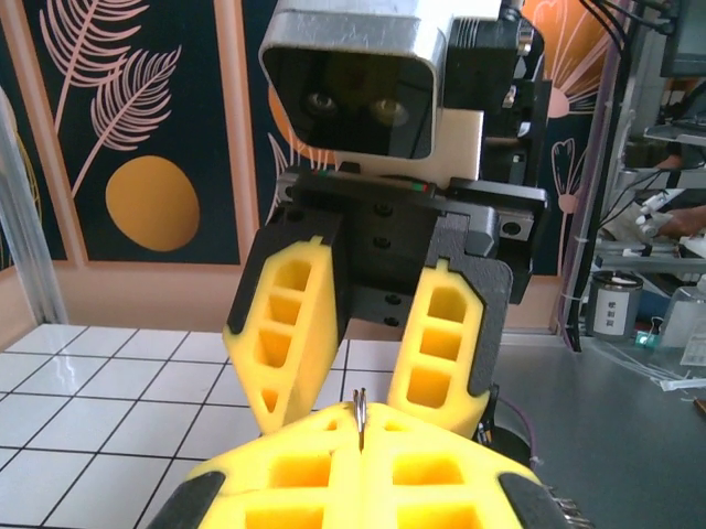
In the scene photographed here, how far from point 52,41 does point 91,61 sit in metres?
0.064

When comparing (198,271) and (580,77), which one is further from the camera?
(198,271)

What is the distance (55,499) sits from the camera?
0.488m

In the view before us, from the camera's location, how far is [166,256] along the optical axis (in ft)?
2.753

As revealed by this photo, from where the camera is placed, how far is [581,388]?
673 millimetres

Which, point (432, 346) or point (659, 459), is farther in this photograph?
point (659, 459)

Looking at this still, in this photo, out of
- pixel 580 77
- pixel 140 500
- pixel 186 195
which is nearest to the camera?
pixel 140 500

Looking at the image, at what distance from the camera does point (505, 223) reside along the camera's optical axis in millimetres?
154

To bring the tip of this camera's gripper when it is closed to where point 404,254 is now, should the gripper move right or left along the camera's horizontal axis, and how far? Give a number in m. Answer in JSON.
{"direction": "right", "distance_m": 0.018}

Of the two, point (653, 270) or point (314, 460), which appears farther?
point (653, 270)

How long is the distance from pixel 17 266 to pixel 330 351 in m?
0.918

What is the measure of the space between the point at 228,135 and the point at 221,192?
103 millimetres

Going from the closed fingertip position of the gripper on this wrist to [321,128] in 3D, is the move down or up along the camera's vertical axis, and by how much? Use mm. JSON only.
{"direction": "up", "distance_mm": 75}

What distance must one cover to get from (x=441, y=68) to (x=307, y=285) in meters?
0.071

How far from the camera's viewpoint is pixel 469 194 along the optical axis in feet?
0.510

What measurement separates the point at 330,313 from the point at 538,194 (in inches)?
3.29

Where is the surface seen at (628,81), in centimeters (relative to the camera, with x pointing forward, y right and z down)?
(62.3, 40.0, -26.9)

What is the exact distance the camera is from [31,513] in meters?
0.473

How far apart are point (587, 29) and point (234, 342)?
738 mm

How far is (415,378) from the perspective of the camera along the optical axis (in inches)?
4.82

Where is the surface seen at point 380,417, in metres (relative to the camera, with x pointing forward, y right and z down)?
(0.083, 0.006, 0.029)

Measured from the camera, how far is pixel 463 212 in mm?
142

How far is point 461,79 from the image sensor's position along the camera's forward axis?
4.21 inches

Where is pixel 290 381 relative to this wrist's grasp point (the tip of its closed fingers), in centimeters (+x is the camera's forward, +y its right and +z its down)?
(2.8, -1.8, -0.2)

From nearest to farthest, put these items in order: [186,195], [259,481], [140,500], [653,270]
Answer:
[259,481], [140,500], [186,195], [653,270]

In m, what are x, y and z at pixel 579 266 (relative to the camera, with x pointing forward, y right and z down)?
(0.745, 0.393, -0.002)

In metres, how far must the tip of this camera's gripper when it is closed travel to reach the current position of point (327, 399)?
0.579
